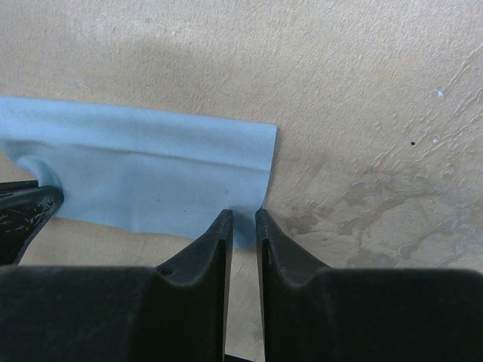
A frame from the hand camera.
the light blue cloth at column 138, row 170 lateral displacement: left: 5 cm
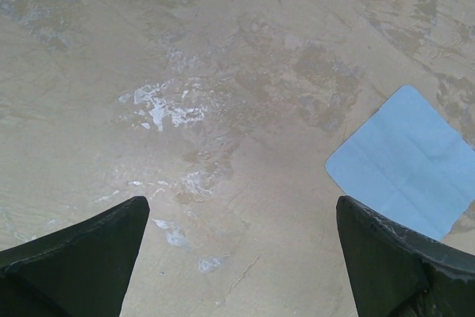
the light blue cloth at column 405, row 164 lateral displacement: right: 16 cm
